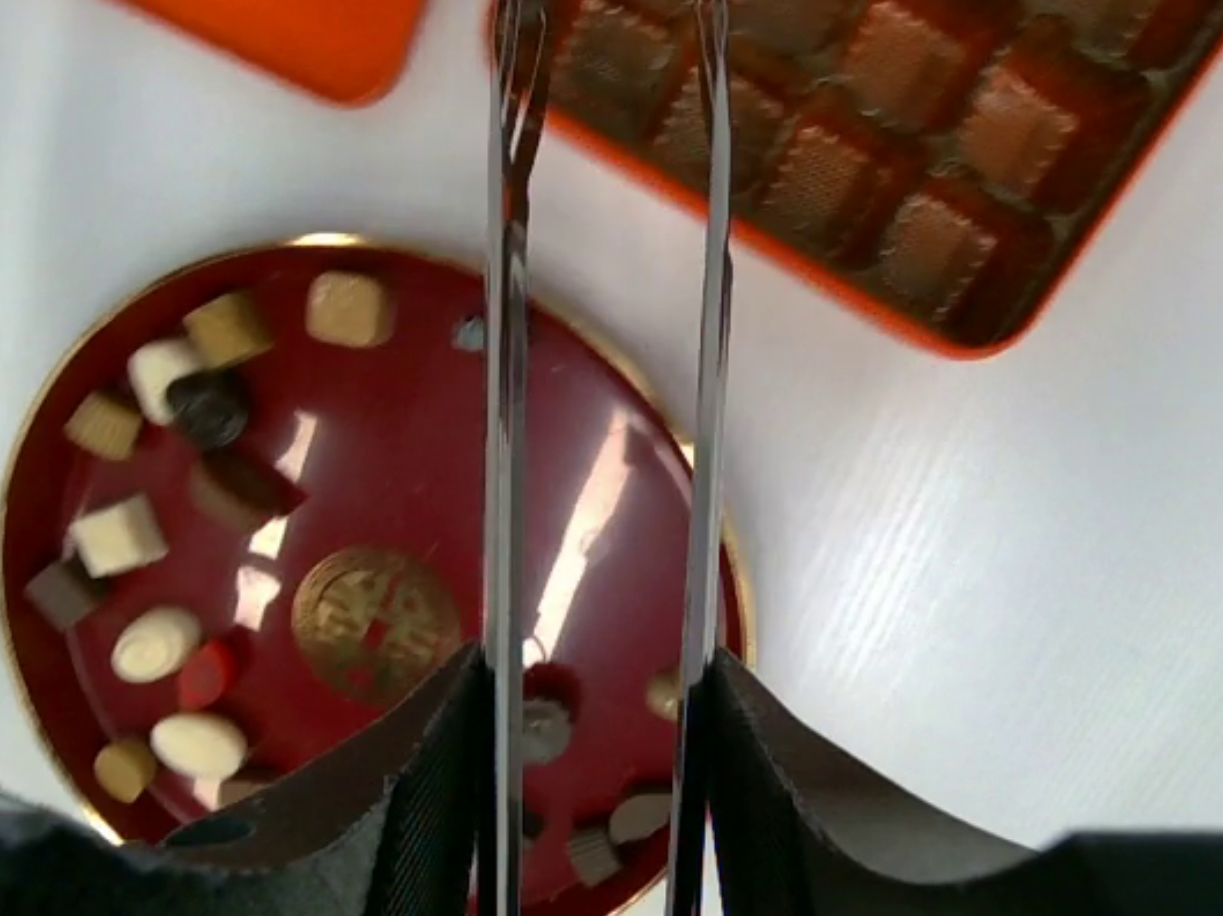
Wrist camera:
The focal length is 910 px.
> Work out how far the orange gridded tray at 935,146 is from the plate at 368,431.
Around 8.8 inches.
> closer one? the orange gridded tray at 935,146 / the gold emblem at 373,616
I'd say the orange gridded tray.
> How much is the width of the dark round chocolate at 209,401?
I'd say 1.0 inches.
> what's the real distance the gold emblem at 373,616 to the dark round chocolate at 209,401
About 4.0 inches, straight-line.
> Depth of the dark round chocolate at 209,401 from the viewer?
Approximately 12.9 inches.
